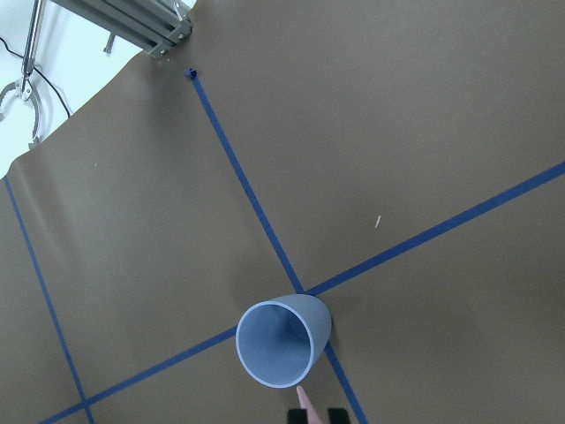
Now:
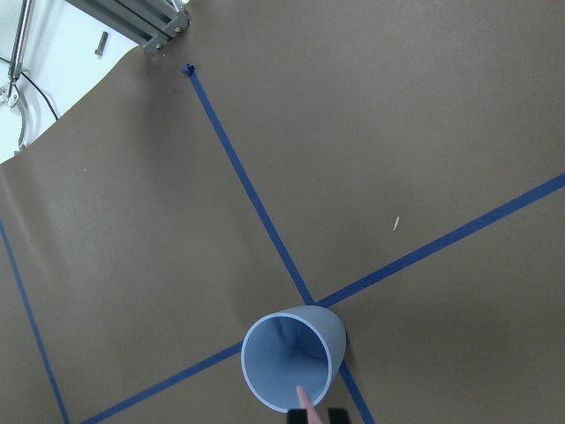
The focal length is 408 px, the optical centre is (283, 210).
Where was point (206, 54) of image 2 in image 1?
[207, 59]
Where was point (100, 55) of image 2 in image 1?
[108, 52]
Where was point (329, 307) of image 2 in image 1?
[317, 296]
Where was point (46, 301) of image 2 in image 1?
[61, 285]
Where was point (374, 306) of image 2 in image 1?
[357, 295]
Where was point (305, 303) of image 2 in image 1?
[296, 291]
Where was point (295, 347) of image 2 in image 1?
[286, 330]
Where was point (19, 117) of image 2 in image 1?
[33, 110]
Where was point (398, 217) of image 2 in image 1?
[379, 216]
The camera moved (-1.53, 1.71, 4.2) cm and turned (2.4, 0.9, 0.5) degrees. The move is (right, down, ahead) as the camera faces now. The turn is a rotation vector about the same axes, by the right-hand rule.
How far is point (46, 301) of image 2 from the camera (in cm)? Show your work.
Same point in image 1: (61, 285)
Lens distortion: small
With the camera's turn undone = (61, 285) rotated by (-2.4, -0.9, -0.5) degrees = (51, 306)
Parallax in x = 51 - 46 = 5 px, too small to triangulate
Depth by eye ~ 59.1 cm
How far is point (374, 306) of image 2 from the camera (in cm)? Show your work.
Same point in image 1: (357, 295)
Lens distortion: small
With the camera's turn undone = (357, 295) rotated by (-2.4, -0.9, -0.5) degrees = (352, 312)
Parallax in x = 352 - 374 = -22 px
Pixels from centre = 352 - 283 = 69 px
Depth = (focal length * move right - pixels from centre * move ahead) / parallax = (408 * (-1.53) - 69 * 4.2) / (-22) = (-624.24 - 289.8) / (-22) = -914.04 / (-22) = 41.5 cm
